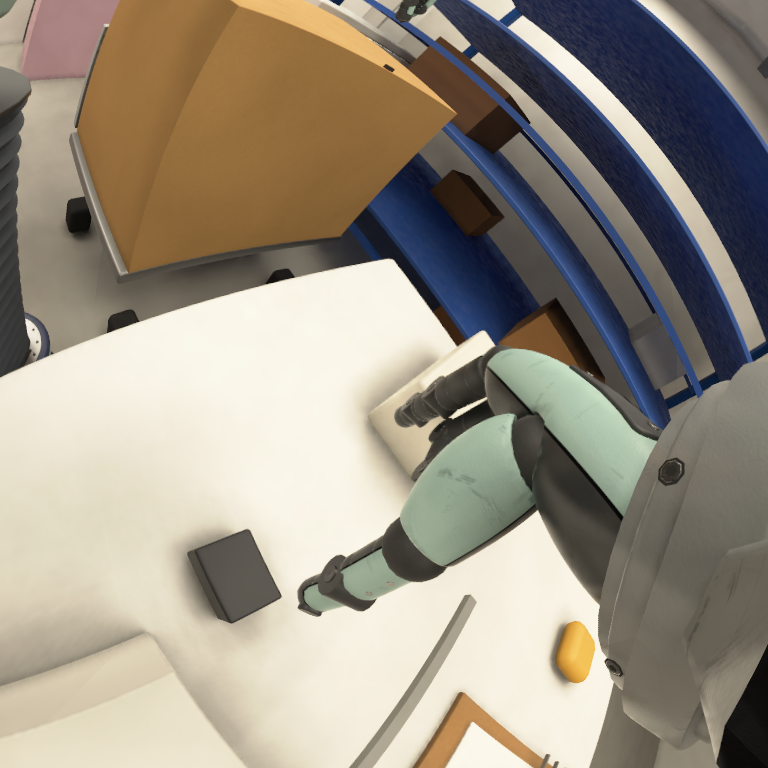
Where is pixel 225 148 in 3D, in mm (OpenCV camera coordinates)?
(-321, -477, 605)

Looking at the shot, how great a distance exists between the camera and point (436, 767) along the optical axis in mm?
203

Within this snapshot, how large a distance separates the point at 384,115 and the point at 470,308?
1.045 meters

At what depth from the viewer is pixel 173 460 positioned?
8.90 inches

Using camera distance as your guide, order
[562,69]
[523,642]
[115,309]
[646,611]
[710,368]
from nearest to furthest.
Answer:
1. [646,611]
2. [523,642]
3. [115,309]
4. [562,69]
5. [710,368]

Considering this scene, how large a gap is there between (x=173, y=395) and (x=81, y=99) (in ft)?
4.231

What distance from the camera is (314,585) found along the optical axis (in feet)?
0.344

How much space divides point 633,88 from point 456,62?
1.207m

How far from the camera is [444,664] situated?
0.279 meters

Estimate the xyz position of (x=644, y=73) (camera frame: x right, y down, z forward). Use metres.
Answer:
(1.271, -1.514, 1.044)

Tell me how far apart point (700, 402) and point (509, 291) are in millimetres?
2411

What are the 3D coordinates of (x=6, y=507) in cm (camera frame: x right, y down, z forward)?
(-22.6, 7.4, 13.2)

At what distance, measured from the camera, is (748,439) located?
0.089 feet

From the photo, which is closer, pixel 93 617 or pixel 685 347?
pixel 93 617

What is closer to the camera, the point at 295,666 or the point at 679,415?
the point at 679,415

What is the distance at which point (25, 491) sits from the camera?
146 mm

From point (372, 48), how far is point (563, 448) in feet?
4.032

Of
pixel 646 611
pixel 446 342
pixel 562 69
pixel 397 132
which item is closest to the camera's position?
pixel 646 611

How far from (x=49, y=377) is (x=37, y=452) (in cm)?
5.4

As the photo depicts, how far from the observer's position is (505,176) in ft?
4.982

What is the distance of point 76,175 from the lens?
109.4cm

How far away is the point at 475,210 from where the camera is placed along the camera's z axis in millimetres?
2125

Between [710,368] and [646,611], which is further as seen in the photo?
[710,368]
